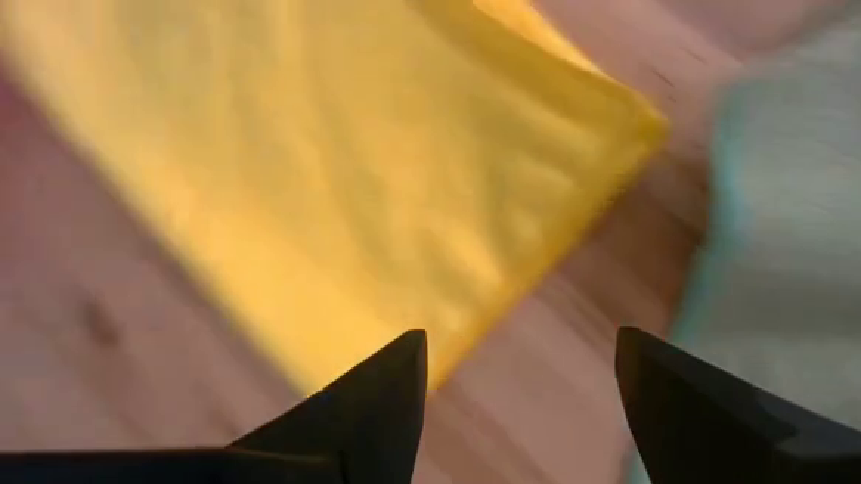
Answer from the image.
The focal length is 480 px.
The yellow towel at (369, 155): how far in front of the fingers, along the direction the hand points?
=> ~0.126 m
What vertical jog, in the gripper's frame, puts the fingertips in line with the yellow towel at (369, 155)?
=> up by 0.027 m
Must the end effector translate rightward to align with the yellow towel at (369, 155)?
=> no
